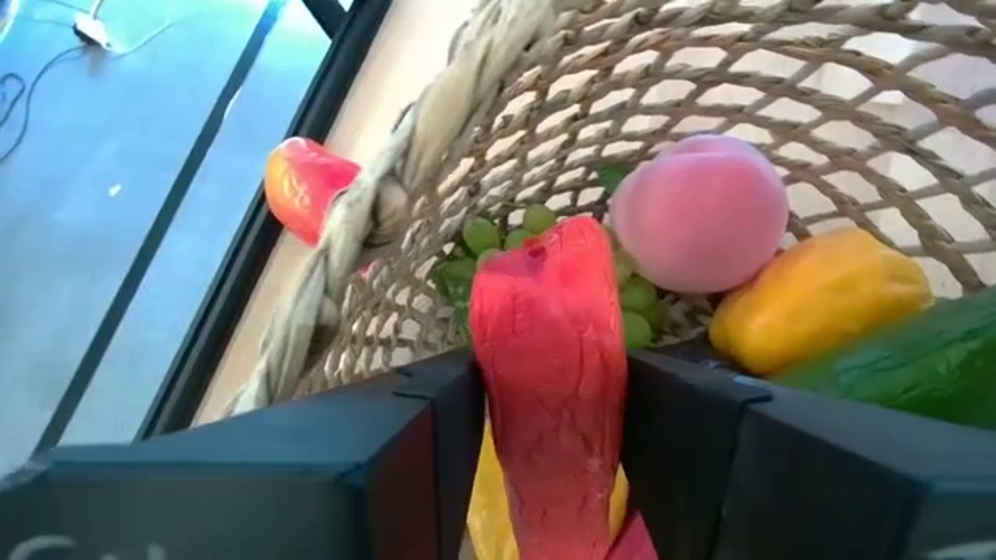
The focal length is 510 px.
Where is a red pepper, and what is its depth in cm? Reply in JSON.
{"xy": [545, 294], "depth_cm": 9.4}
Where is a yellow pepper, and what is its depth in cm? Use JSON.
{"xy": [842, 285], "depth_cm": 19.1}
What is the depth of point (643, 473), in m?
0.094
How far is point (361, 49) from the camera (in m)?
0.420
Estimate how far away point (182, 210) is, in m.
1.462
